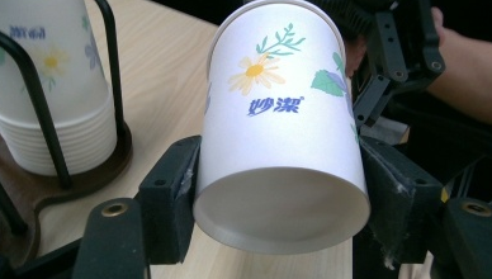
<question>does point (18, 61) sit closer to the lens than the cup at (280, 113) does</question>
<answer>no</answer>
<question>Along the viewing direction, how far away is point (83, 122)? Reply in plain English.</question>
<answer>Along the camera's viewing axis, point (83, 122) is 18.7 cm out.</answer>
<question>am i right that point (23, 113) is further from camera than point (448, 207)</question>
<answer>yes</answer>
<question>So how far away from us is point (297, 206) in this picture? Reply in plain English.</question>
<answer>Point (297, 206) is at a depth of 7.6 cm.</answer>
